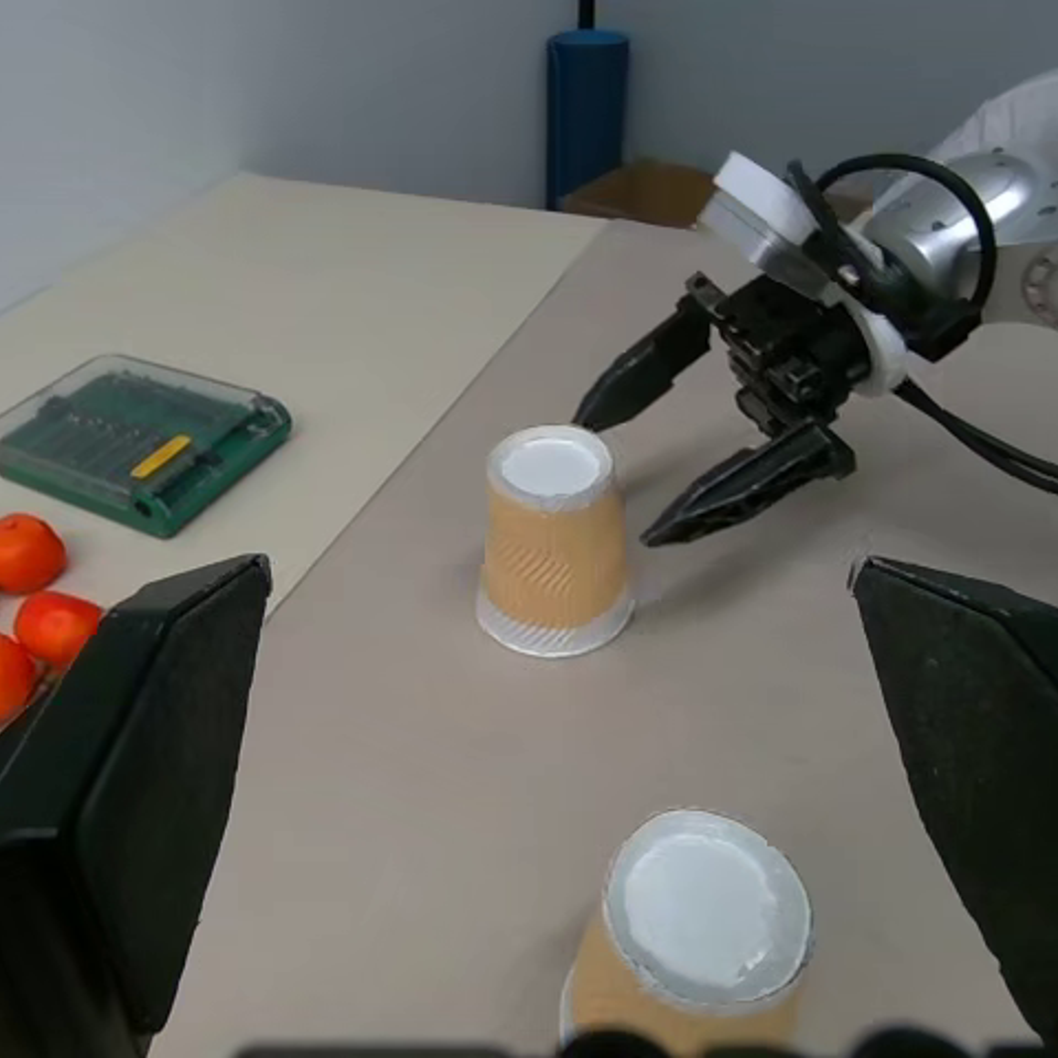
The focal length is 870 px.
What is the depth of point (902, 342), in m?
0.329
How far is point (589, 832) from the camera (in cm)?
31.2
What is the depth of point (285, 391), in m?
0.567
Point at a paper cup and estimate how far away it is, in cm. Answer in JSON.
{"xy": [556, 594], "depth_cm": 37.3}
